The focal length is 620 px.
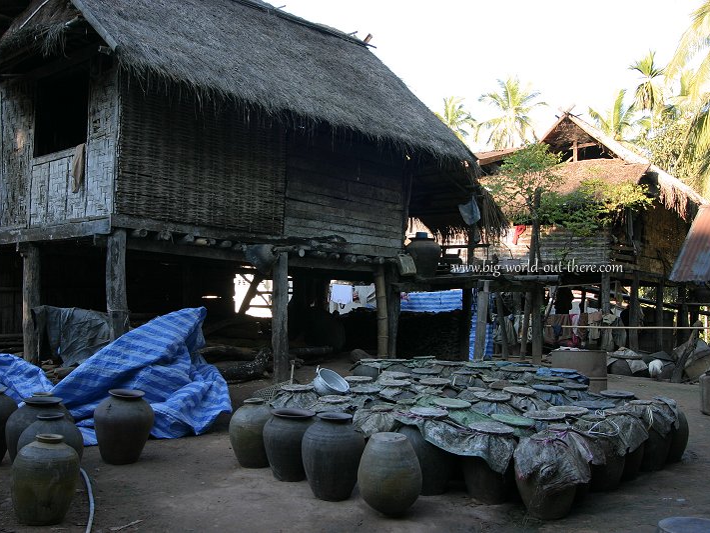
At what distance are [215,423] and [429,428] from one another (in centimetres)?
332

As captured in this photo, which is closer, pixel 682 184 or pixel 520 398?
pixel 520 398

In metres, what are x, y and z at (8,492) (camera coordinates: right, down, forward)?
(-2.55, 1.66, 4.53)

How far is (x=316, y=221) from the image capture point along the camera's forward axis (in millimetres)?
10431

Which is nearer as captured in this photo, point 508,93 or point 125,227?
point 125,227

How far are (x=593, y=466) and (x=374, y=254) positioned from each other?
686 cm

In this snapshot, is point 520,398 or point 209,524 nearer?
point 209,524

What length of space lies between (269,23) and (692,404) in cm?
997

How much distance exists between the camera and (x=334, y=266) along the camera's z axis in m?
10.8

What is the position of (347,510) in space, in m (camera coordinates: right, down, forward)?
(-0.06, 1.76, 4.51)

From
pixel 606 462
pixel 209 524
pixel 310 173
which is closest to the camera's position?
pixel 209 524

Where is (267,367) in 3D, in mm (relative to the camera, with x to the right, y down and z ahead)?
(-1460, 1673, 10322)

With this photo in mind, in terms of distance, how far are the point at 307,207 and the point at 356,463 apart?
6144mm

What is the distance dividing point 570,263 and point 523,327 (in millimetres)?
4239

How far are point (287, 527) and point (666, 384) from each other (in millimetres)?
11093

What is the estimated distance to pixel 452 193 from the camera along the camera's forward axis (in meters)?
13.4

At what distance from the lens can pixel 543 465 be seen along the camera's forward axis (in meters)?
4.33

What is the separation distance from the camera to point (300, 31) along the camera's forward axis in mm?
12645

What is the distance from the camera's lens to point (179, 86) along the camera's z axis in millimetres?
7680

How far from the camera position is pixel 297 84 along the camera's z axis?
959cm

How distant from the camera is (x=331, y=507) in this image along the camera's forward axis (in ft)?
15.0

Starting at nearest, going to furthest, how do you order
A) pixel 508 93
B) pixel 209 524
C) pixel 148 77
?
pixel 209 524 < pixel 148 77 < pixel 508 93

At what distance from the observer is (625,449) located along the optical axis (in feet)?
16.7
